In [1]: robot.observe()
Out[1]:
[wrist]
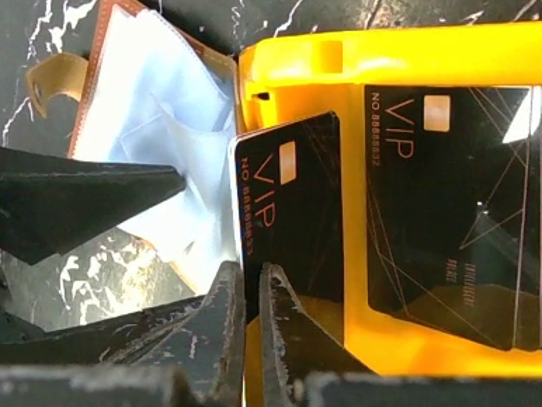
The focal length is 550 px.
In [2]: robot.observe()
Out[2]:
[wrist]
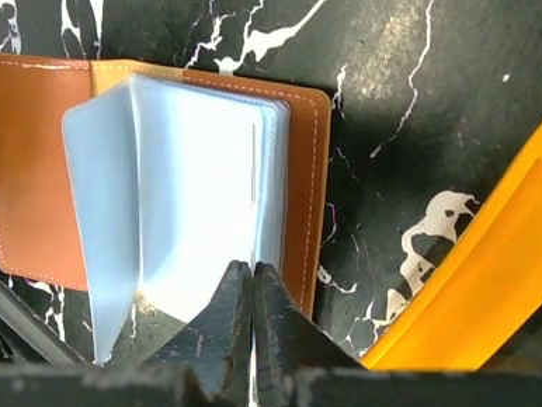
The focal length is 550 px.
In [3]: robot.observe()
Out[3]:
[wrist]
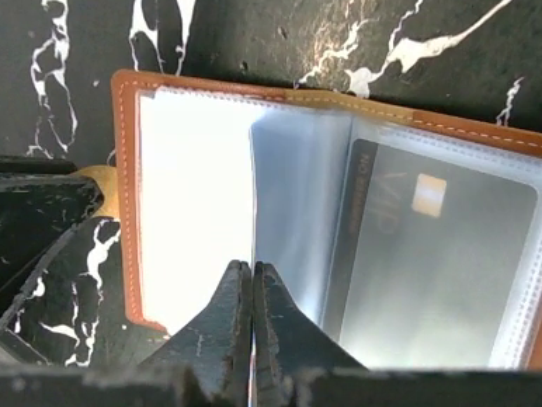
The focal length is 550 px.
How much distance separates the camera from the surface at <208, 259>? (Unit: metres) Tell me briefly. Roughly 0.196 m from the viewpoint.
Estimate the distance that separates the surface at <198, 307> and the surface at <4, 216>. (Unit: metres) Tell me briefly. 0.075 m or so.
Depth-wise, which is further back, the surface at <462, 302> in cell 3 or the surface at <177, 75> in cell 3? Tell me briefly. Probably the surface at <177, 75> in cell 3.
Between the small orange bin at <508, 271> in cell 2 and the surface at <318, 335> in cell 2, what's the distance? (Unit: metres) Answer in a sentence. The distance is about 0.051 m.
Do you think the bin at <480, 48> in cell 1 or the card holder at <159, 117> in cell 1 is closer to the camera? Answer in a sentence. The bin is closer.
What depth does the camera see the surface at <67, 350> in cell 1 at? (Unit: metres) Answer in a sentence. I'd estimate 0.158 m.
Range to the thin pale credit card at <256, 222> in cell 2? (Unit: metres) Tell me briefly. Roughly 0.184 m.
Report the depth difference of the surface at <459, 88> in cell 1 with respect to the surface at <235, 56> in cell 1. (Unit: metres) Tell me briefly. Around -0.050 m, I think.
